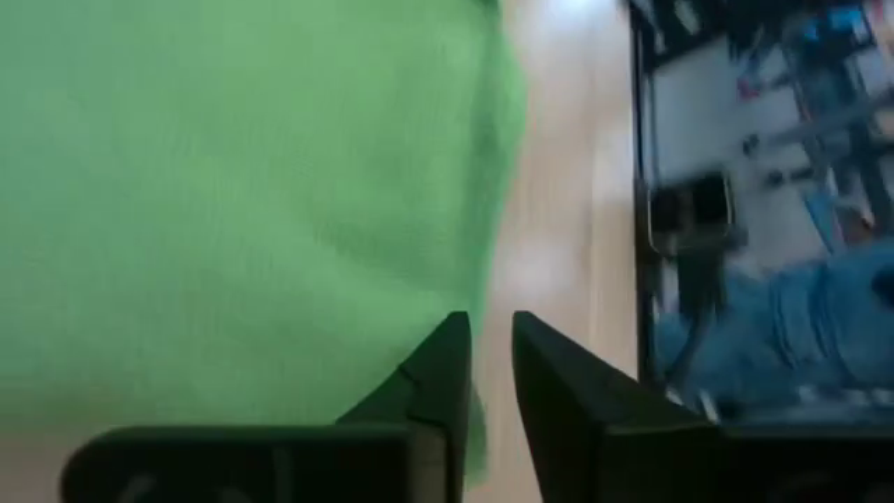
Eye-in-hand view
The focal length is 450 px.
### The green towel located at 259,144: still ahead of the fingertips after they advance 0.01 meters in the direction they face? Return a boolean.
True

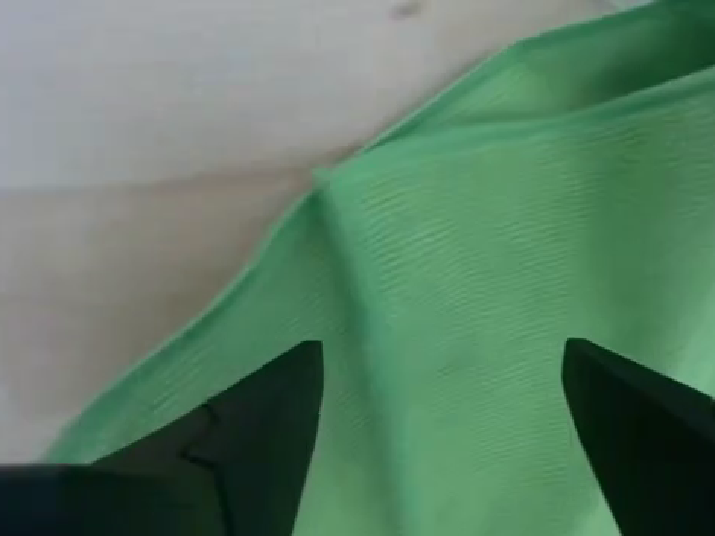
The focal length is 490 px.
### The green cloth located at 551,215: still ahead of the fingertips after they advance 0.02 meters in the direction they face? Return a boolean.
True

